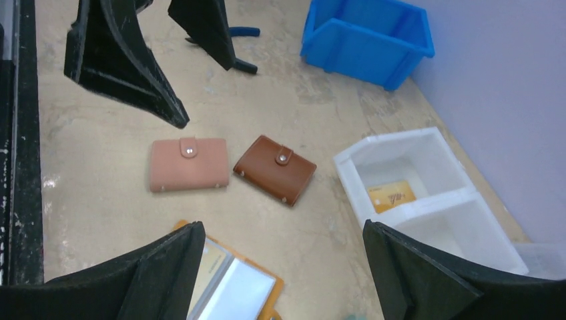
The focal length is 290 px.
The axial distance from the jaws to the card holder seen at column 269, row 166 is 238 millimeters.
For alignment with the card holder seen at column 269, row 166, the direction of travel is left.
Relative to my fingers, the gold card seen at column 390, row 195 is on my right.
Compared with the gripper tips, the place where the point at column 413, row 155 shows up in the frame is higher.
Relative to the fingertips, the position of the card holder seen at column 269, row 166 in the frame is higher.
